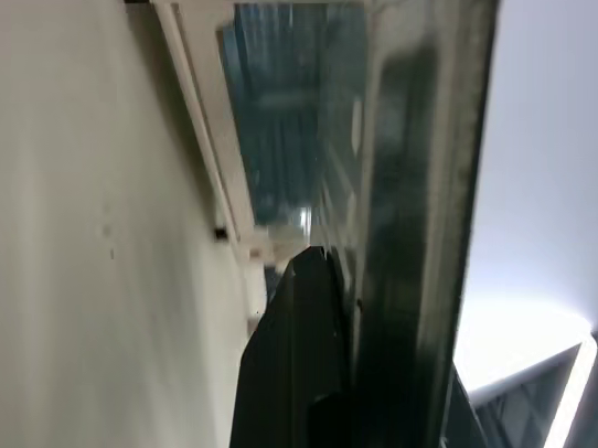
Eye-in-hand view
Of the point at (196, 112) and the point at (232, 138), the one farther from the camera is the point at (232, 138).
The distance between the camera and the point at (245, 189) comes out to 35.3cm.
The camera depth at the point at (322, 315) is 6.6cm.
